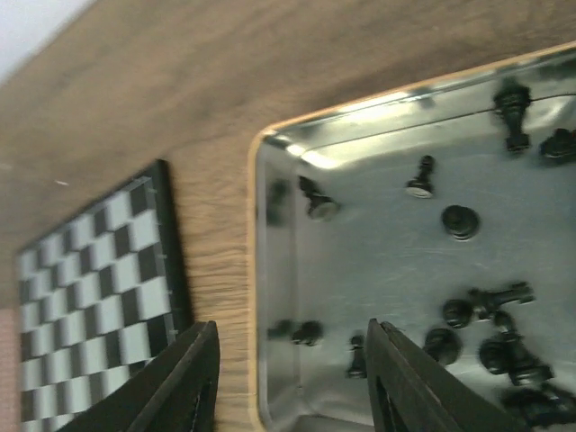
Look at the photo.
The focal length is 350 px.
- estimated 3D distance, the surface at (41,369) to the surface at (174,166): 0.278 m
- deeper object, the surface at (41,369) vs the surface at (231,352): the surface at (41,369)
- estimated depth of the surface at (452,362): 0.191 m
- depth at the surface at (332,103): 0.258 m
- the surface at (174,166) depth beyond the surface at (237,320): 0.061 m
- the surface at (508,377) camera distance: 0.180 m
